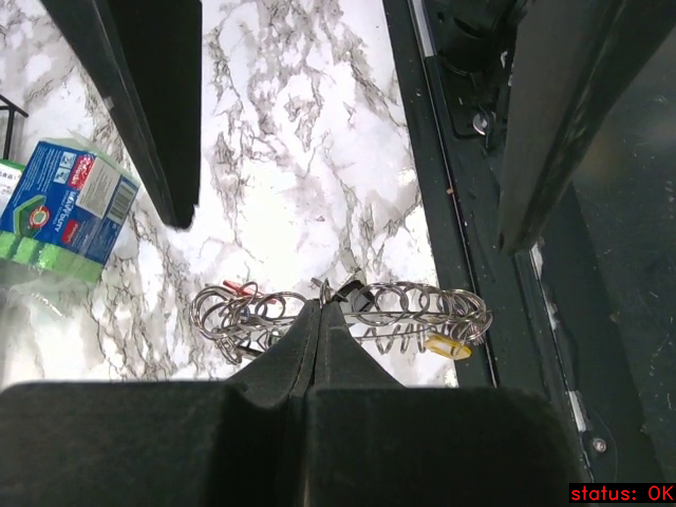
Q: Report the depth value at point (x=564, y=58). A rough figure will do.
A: 0.08 m
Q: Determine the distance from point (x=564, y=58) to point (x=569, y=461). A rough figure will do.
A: 0.08 m
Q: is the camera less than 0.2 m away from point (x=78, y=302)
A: no
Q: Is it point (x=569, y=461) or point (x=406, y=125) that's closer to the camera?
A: point (x=569, y=461)
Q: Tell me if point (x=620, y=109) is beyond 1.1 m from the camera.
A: no
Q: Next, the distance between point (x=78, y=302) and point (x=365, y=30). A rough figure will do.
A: 0.44 m
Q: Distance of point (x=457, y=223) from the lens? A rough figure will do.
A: 0.43 m
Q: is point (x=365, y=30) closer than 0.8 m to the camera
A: yes
